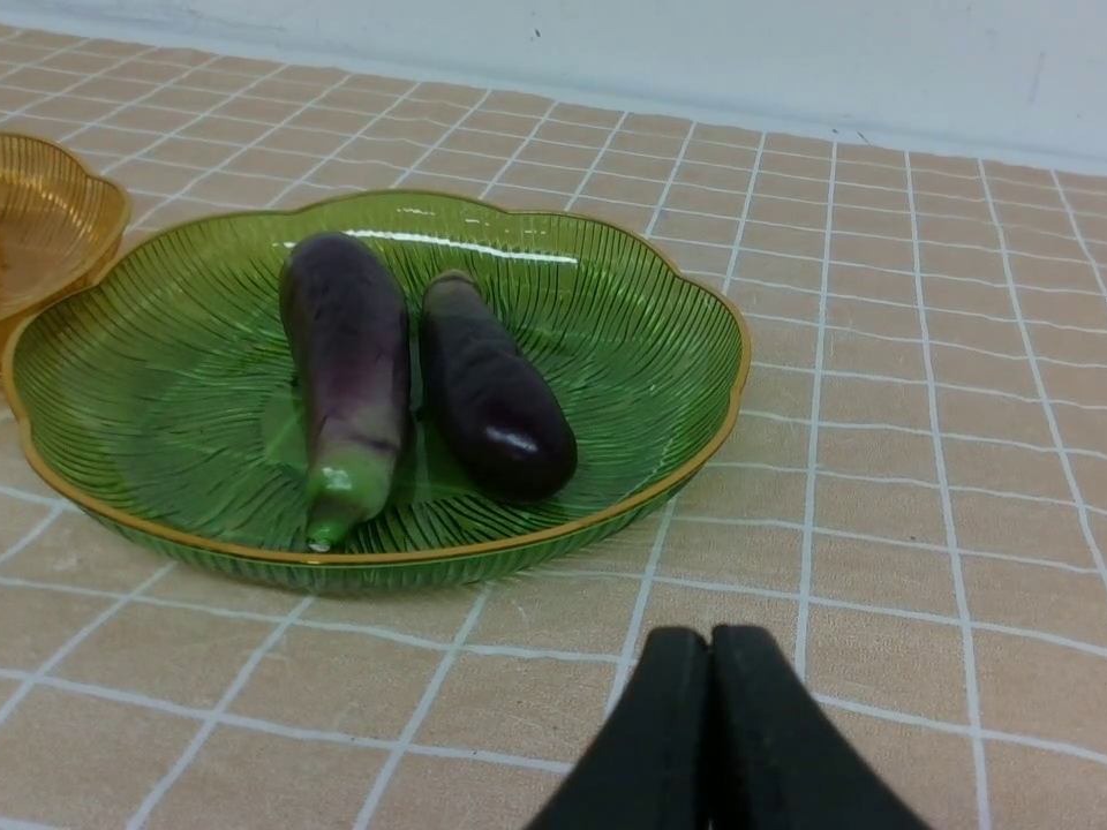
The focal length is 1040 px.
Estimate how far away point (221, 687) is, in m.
0.283
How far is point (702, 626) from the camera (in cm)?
31.7
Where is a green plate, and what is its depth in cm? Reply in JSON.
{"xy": [148, 370], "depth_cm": 39.7}
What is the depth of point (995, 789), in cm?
27.9
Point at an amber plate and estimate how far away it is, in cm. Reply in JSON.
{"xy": [39, 243], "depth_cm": 45.6}
